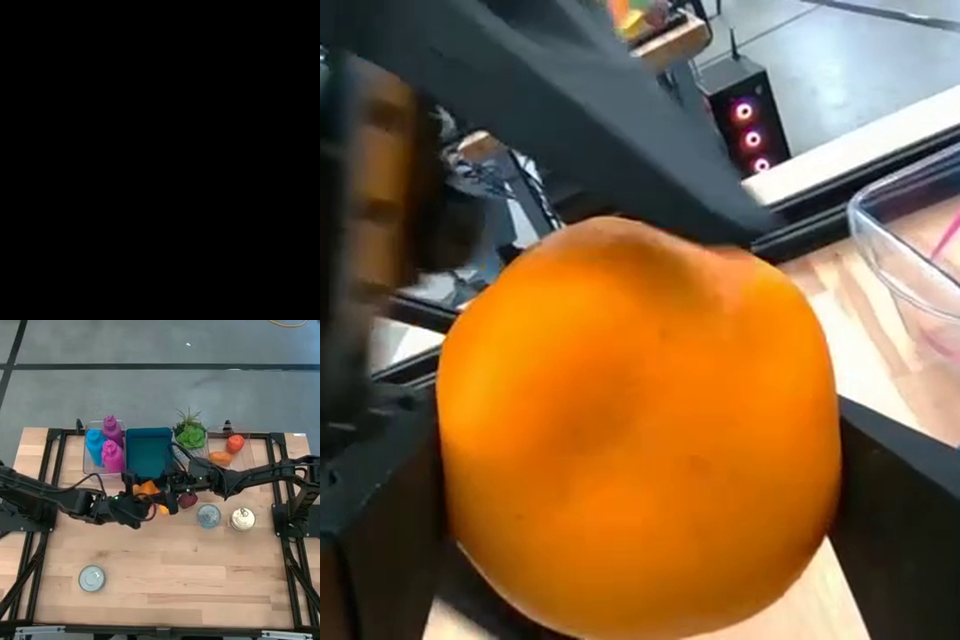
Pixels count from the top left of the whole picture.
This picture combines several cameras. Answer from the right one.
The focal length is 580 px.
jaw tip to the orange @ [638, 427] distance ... 2.3 centimeters
